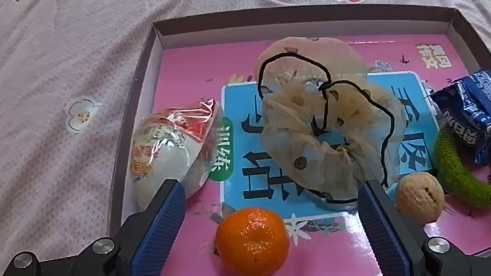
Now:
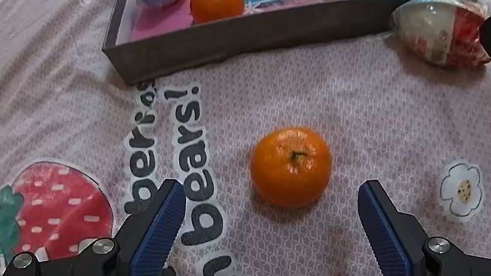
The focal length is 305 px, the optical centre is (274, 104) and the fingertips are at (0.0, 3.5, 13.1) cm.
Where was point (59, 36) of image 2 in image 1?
[45, 182]
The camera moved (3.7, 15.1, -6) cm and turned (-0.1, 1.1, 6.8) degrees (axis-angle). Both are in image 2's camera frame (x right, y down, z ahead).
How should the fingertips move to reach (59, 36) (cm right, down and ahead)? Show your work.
Same point in image 1: (45, 182)
Lens distortion: too large to triangulate
Depth ≈ 24.0 cm
Right of the camera ≈ -21.2 cm
Down from the camera ≈ -6.8 cm
From the fingertips = (right, down, depth) − fingertips = (-21.2, -6.8, 24.0) − (0.0, 3.5, 13.1) = (-21.2, -10.3, 10.9) cm
Between the fingers? no
